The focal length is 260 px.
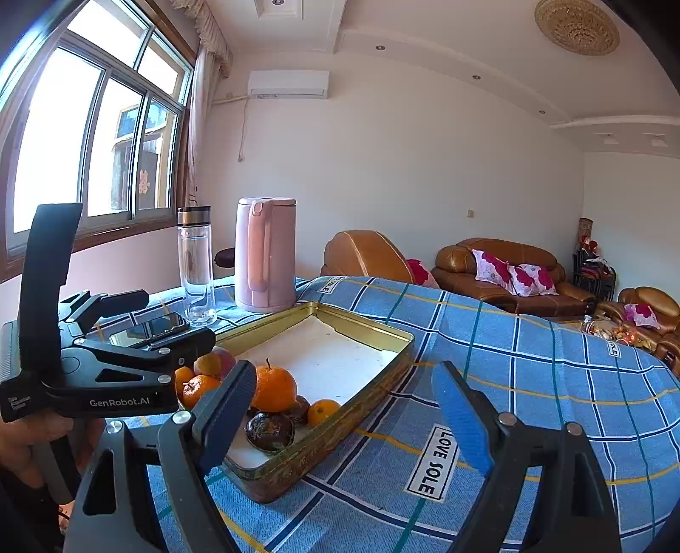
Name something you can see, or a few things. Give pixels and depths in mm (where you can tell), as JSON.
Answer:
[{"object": "pink kettle", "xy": [266, 255], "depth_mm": 463}, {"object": "clear water bottle", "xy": [196, 266]}, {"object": "gold metal tray", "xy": [383, 334], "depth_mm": 386}]

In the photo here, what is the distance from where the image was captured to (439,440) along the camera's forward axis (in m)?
0.226

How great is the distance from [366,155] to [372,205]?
0.522 metres

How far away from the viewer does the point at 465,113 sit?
2.287 m

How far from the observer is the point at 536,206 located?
2701mm

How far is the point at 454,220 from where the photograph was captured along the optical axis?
104.96 inches

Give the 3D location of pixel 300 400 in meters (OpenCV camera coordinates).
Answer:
(-0.043, 0.108, 0.245)

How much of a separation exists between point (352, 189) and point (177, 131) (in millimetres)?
1795

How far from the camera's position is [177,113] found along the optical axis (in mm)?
1518

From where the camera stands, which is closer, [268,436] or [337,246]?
[268,436]

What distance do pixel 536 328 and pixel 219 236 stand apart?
8.917ft

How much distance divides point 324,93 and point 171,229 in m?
1.894

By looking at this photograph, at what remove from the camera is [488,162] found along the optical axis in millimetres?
2498

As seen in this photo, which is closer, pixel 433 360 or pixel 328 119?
pixel 433 360

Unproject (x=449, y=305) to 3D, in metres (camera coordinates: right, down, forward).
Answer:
(0.202, 0.024, 0.467)

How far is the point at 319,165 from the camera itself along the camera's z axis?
7.713 ft

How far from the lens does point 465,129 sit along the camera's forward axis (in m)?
2.356

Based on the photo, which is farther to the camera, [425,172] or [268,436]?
[425,172]
